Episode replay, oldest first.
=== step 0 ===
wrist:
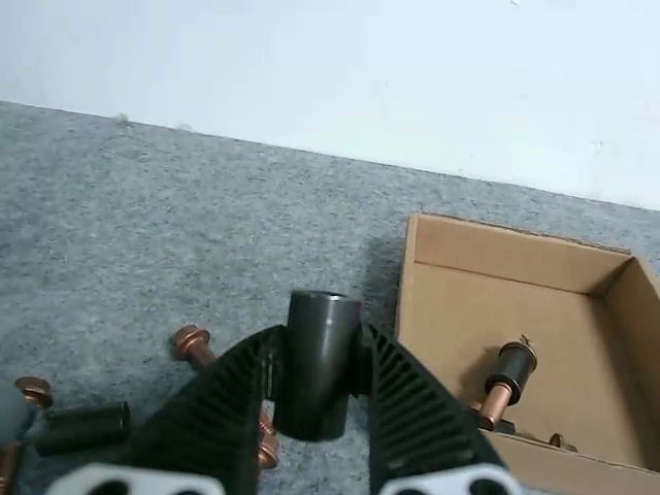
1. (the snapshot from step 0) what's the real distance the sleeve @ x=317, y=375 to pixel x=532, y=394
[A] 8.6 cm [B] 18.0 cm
B
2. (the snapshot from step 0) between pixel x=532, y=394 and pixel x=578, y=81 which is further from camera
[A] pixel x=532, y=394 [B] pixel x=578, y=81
B
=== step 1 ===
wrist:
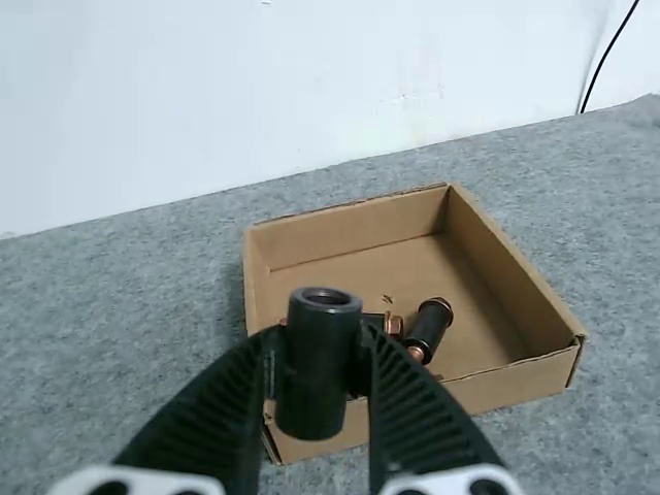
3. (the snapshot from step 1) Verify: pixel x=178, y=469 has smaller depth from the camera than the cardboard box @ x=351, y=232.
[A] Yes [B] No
A
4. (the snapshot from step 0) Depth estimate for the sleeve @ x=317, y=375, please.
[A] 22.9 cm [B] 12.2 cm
B
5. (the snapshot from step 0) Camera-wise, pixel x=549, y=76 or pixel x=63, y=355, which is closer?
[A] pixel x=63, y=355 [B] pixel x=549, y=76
A
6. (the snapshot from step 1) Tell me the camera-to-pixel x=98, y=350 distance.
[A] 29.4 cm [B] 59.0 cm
A
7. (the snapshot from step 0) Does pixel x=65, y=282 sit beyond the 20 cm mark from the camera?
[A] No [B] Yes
B
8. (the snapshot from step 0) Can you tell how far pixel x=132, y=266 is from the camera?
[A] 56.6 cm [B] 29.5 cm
B
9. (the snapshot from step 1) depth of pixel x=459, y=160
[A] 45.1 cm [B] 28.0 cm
A
